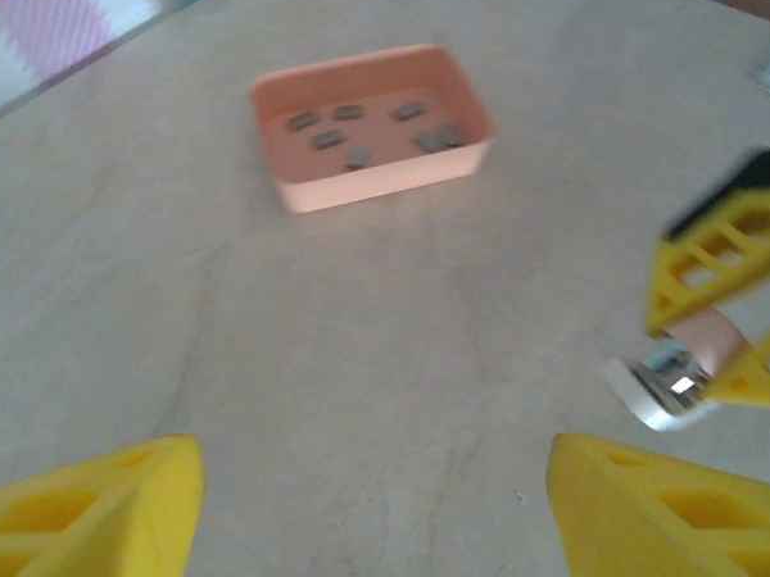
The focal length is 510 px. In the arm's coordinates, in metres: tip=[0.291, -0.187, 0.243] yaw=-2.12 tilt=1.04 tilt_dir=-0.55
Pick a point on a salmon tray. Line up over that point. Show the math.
Salmon tray: pixel (385, 182)
Going straight down, the gripper lands at: (380, 556)
Error right in the picture ≈ 0.010 m
Error up in the picture ≈ 0.254 m
Picture right, in the arm's axes = (cos(yaw), sin(yaw)) = (cos(-2.12), sin(-2.12)) = (-0.522, -0.853)
Picture up, in the arm's axes = (-sin(yaw), cos(yaw)) = (0.853, -0.522)
Move = error right * picture right + error up * picture up = 0.010 * (-0.522, -0.853) + 0.254 * (0.853, -0.522) = (0.211, -0.141) m
New position = tip + move = (0.291, -0.187) + (0.211, -0.141) = (0.502, -0.328) m
Length of the move = sqrt(0.211^2 + (-0.141)^2) = 0.254 m
Lined up before moving (within 0.02 m)? 0.254 >= 0.02, so no
